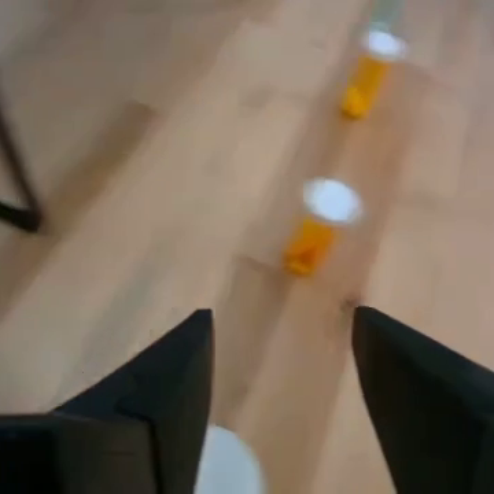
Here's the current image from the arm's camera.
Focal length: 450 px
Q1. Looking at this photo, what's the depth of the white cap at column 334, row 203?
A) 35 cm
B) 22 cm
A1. B)

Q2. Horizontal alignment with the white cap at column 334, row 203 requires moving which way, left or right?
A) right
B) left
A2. A)

